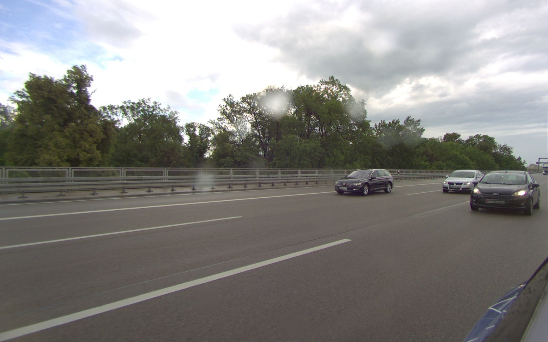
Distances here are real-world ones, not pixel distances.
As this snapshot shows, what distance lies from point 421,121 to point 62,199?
5160 centimetres

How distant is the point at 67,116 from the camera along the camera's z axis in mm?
30398

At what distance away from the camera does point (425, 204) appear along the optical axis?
454 inches

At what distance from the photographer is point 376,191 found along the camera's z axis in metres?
18.2

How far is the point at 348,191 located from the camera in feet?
58.3

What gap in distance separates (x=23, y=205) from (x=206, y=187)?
9007mm

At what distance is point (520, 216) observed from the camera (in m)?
8.83

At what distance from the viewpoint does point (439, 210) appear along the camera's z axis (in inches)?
391

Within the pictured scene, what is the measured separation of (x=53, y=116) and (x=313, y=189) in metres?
30.2

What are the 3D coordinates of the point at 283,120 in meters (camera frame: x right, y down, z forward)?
(2.11, -7.15, 44.92)

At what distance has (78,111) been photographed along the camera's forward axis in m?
30.3

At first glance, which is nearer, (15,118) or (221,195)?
(221,195)

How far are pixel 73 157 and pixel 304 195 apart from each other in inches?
1236

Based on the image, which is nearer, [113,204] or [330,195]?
[113,204]

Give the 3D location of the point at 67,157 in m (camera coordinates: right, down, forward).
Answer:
(-20.88, -1.03, 29.22)

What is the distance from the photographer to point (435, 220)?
26.5 ft

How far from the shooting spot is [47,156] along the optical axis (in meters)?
26.6

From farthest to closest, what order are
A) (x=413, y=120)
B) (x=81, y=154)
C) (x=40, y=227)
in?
1. (x=413, y=120)
2. (x=81, y=154)
3. (x=40, y=227)

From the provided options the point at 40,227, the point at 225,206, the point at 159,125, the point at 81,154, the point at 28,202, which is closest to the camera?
the point at 40,227

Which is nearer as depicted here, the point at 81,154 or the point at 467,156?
the point at 81,154

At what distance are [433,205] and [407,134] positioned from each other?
4138 cm

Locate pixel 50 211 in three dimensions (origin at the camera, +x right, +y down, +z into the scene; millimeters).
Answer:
(-6975, 1345, 9003)

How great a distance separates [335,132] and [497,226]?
36.4 meters
